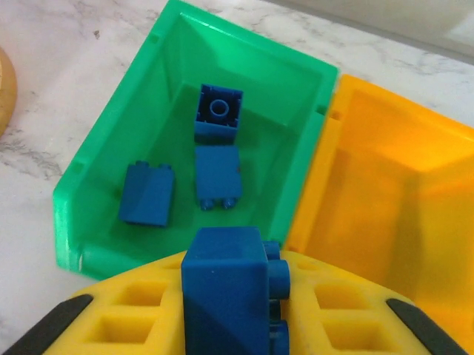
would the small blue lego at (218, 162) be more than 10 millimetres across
yes
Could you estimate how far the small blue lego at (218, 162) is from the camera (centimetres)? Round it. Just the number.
21
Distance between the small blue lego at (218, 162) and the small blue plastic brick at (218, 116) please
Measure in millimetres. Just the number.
33
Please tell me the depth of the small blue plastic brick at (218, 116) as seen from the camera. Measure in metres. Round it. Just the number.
0.21
